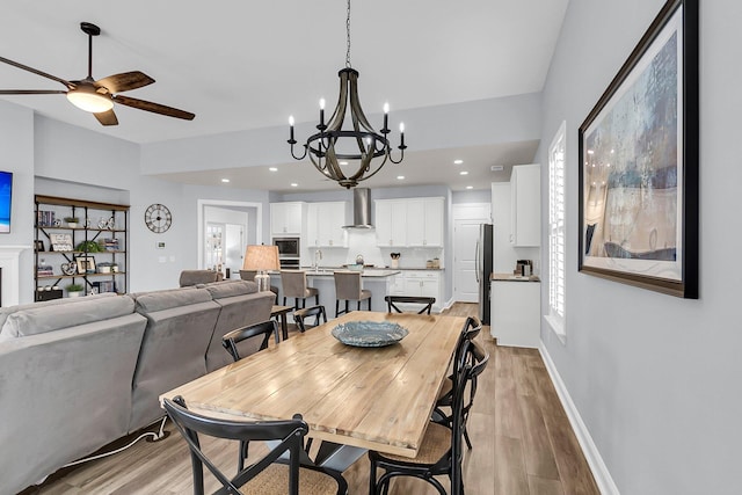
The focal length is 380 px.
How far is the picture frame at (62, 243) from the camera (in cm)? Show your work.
Edge pixels: (50, 242), (72, 242)
Actual span: about 32.8 cm
Span in pixels = 72 - 50 = 22 px
Distance = focal length * actual span / span in pixels = 380 * 32.8 / 22 = 566.5 cm
